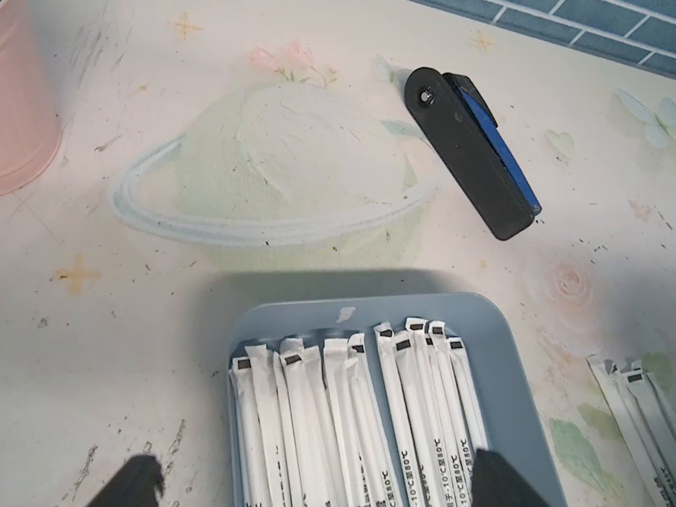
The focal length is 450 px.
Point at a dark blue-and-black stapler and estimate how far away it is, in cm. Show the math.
Pixel: (472, 155)
Endpoints: (422, 68), (526, 228)
Apparent size = √((526 − 422)² + (228 − 68)²) = 191 px
Actual size ≈ 15.5 cm
Distance from the camera = focal length × actual size / apparent size = 450 × 15.5 / 191 = 36.5 cm
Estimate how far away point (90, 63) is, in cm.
33.3
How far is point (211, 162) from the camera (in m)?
0.33
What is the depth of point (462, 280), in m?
0.35
